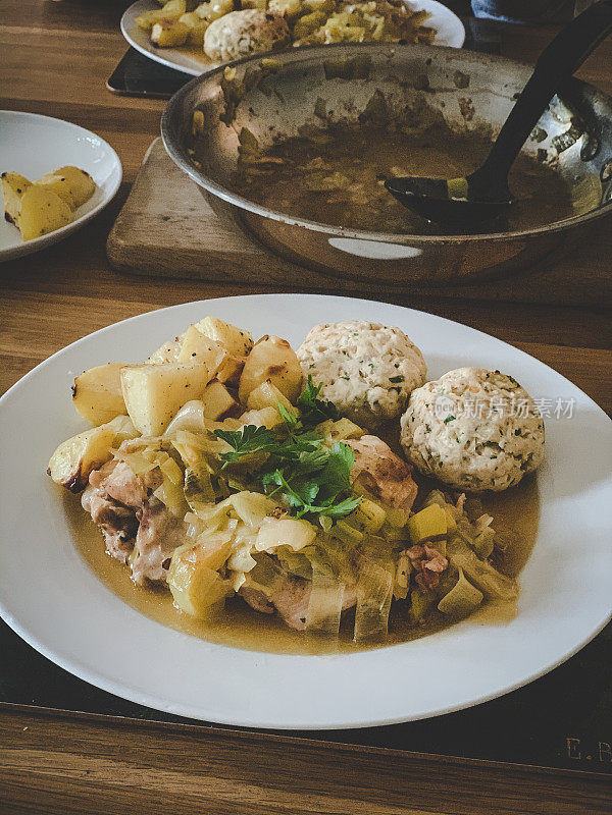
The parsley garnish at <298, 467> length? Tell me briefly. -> Estimated 69 millimeters.
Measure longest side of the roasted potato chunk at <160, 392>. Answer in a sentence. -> That's around 41 millimeters.
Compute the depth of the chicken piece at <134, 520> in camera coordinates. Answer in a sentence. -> It's 498 millimeters away.
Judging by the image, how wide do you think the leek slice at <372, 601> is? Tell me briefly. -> 14 millimeters or so.
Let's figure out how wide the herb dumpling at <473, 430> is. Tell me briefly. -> 66 millimeters, roughly.
